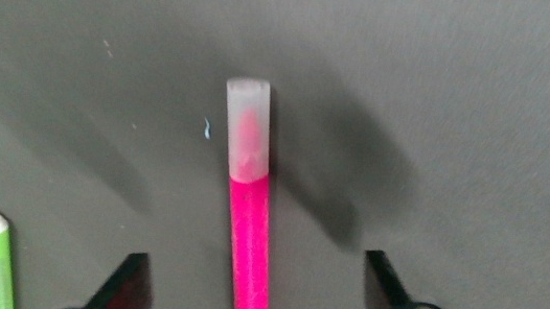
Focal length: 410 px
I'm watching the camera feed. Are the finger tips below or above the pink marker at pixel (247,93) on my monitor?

below

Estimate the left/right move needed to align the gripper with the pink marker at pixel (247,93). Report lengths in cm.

left: 0.3 centimetres

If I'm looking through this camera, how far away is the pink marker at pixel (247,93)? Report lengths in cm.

around 14.4 centimetres

